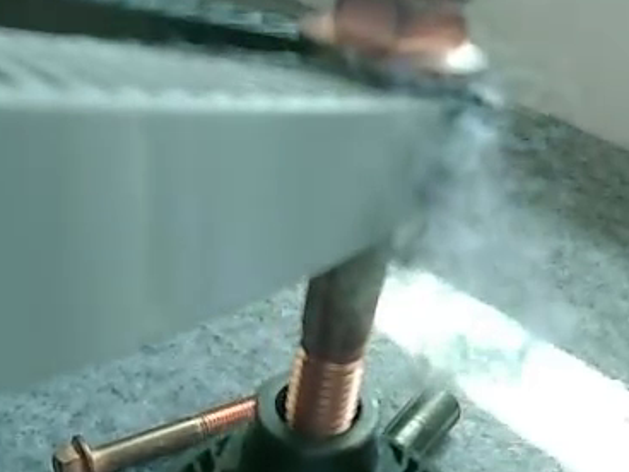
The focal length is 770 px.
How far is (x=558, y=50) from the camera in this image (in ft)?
1.571

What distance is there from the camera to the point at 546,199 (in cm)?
41.3

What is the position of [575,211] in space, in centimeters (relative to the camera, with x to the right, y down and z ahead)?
(13.8, -1.3, 40.6)

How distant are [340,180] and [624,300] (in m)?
0.315

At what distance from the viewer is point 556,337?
1.058ft

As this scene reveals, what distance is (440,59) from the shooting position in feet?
0.278

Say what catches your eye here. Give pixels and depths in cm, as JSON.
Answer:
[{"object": "loose dark sleeve", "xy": [424, 419], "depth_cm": 26.0}, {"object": "loose copper bolt", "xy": [151, 445], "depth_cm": 24.9}]

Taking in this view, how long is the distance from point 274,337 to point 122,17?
230 millimetres

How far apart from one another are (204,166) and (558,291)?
0.319 metres

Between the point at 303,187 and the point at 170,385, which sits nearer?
the point at 303,187

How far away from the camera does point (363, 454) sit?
4.37 inches

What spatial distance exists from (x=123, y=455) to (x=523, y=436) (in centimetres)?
14.2

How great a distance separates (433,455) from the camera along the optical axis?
266 millimetres

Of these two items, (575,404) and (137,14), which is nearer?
(137,14)

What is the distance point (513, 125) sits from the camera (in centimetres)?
47.7

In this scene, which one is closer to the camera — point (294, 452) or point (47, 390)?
point (294, 452)

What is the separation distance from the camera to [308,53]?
0.090 metres

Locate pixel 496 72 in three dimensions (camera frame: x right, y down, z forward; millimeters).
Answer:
(120, -107, 513)
